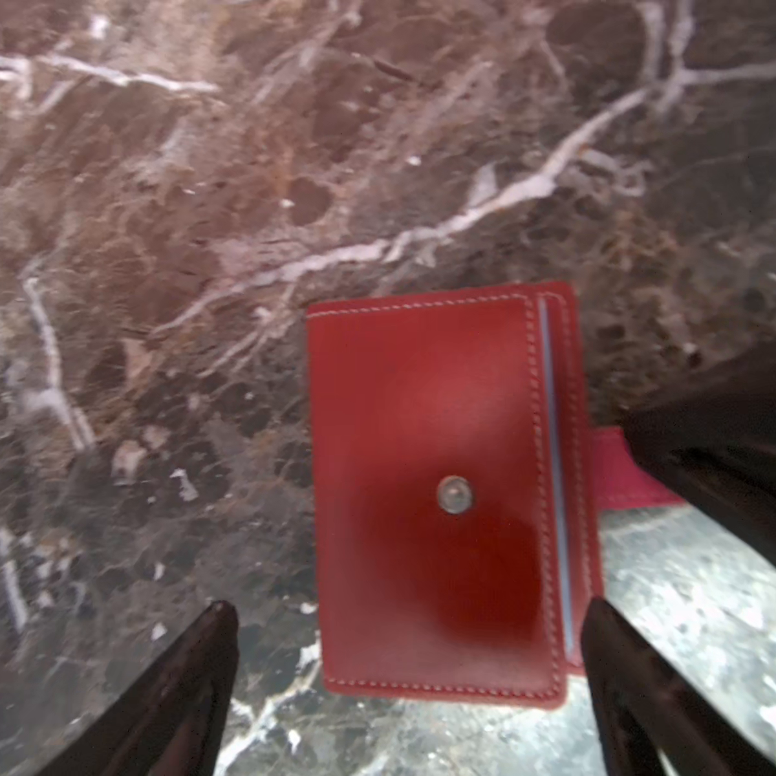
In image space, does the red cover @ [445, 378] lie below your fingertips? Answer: No.
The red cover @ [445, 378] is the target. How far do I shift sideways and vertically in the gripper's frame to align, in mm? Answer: Shift 11 millimetres right and 34 millimetres up.
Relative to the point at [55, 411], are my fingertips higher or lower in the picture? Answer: The fingertips are lower in the picture.
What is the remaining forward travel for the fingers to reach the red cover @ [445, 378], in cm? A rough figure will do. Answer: Approx. 4 centimetres.
